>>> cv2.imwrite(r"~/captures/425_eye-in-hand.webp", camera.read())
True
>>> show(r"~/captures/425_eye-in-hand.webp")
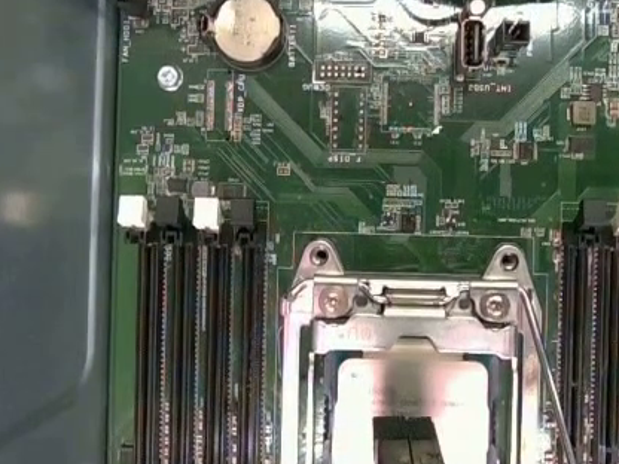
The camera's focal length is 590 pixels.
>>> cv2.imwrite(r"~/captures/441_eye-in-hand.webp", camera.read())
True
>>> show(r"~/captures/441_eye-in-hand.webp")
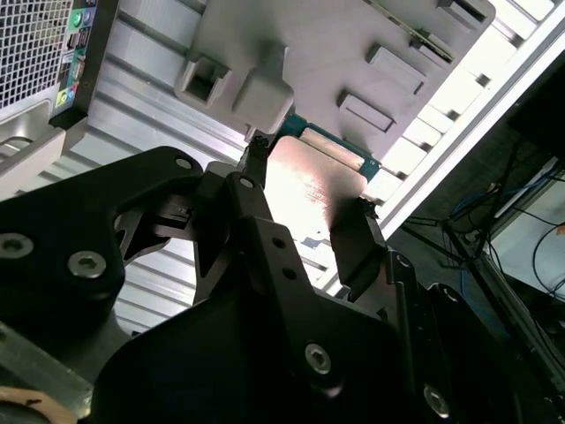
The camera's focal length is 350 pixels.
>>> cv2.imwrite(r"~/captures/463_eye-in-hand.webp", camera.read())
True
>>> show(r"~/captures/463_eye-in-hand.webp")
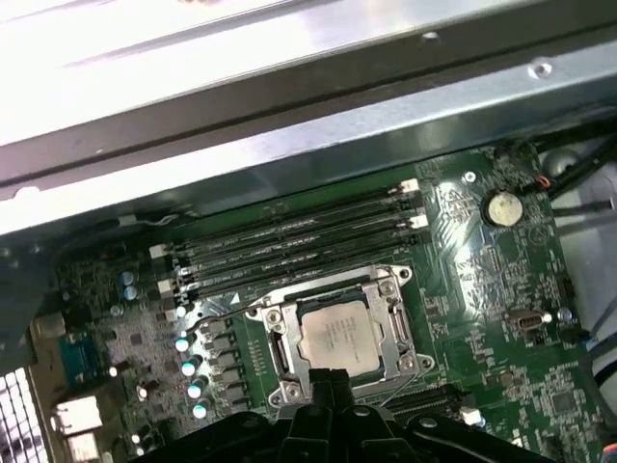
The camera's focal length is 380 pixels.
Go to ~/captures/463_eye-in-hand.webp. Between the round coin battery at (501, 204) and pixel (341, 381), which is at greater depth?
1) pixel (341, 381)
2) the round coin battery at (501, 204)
2
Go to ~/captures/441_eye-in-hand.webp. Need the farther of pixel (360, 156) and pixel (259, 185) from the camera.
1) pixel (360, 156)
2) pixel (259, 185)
1
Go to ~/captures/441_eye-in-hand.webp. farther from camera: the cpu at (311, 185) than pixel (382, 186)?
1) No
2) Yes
1
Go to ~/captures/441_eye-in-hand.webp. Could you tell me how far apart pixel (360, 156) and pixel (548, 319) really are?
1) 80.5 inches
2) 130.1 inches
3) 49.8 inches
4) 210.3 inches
1
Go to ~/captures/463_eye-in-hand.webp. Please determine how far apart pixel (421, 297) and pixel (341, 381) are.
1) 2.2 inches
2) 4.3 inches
2
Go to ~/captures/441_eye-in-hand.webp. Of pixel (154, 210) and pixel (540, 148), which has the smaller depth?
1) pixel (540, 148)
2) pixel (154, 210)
2
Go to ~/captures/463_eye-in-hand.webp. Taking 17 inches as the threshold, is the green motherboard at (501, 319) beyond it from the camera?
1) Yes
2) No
2
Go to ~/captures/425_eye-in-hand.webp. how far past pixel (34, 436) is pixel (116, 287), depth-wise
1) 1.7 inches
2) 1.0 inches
2
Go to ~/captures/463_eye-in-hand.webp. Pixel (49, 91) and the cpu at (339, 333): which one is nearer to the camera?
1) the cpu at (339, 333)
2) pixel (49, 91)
1
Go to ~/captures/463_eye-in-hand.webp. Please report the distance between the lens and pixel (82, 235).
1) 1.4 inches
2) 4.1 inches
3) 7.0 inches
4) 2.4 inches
3
